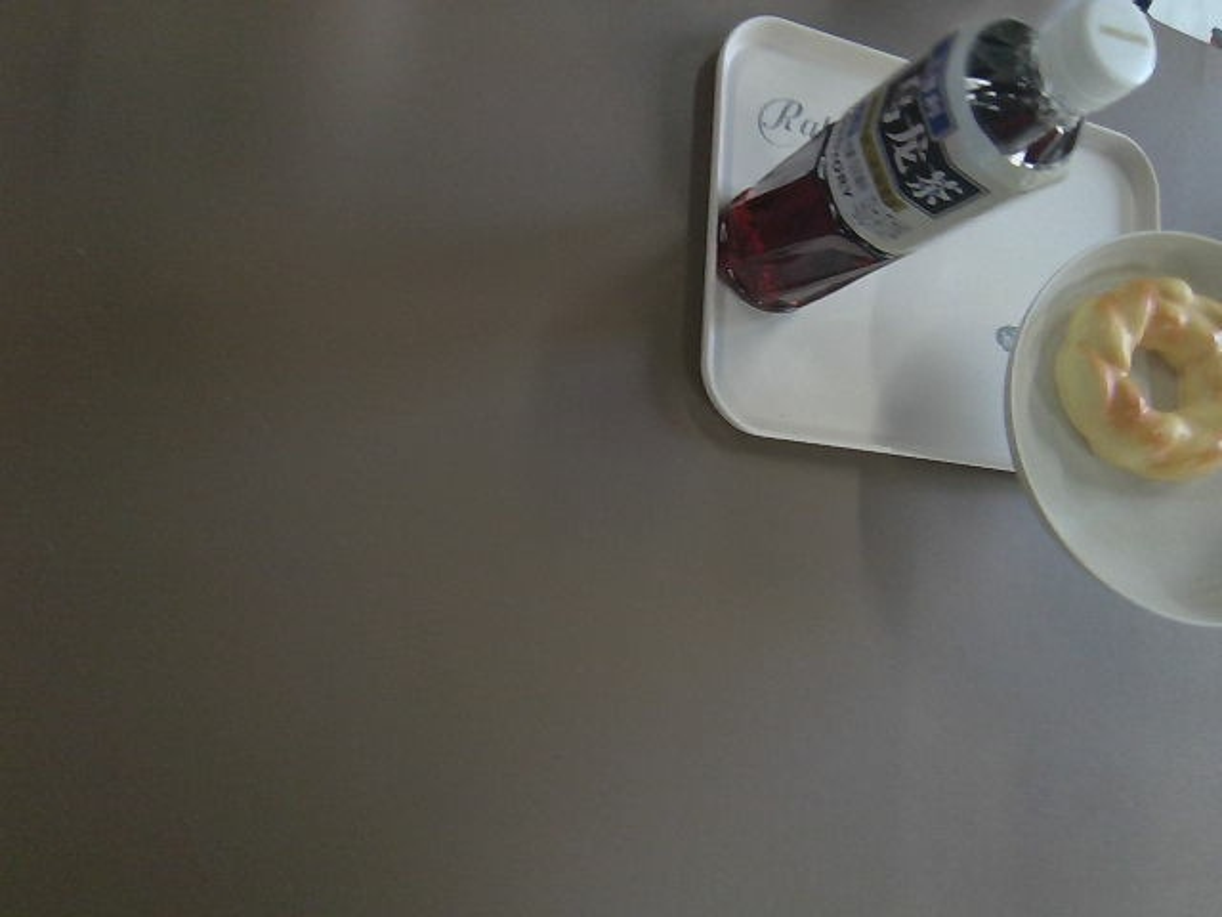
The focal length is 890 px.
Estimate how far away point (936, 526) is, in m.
0.463
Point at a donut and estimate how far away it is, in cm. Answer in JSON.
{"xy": [1152, 314], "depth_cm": 41.6}
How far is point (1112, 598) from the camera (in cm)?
49.0
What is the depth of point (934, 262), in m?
0.481
